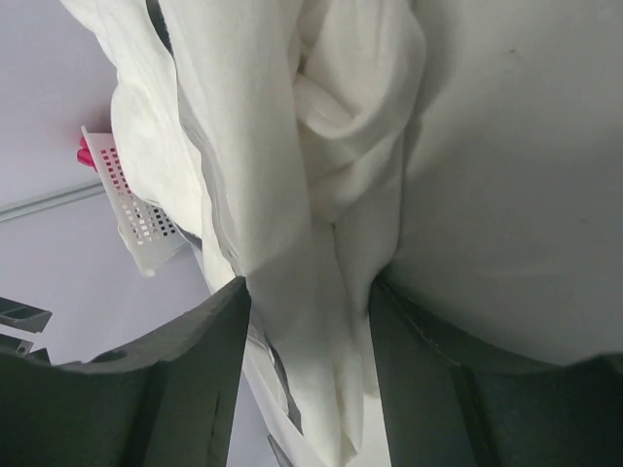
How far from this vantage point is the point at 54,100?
21.88 inches

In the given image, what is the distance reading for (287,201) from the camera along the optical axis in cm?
10.2

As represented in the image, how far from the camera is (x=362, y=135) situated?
92 mm

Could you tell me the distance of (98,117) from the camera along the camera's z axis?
646 millimetres

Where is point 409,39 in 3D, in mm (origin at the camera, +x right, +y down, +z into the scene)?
(22, -45, 84)

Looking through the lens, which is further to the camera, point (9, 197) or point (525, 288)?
point (9, 197)

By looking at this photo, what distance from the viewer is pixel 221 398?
0.315ft

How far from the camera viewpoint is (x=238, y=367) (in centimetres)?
11.6

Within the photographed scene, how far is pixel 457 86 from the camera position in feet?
0.283

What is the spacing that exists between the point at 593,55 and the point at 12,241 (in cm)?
105.7

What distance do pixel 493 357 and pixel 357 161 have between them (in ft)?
0.185

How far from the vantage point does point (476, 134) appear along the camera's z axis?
0.284 feet

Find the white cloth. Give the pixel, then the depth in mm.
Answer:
(321, 292), 124 mm

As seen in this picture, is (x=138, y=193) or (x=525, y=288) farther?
(x=138, y=193)

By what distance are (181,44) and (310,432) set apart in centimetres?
14.7

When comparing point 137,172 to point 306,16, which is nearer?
point 306,16

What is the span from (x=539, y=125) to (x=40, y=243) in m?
1.027

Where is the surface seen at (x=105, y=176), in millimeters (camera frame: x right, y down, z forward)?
(-324, -97, 590)
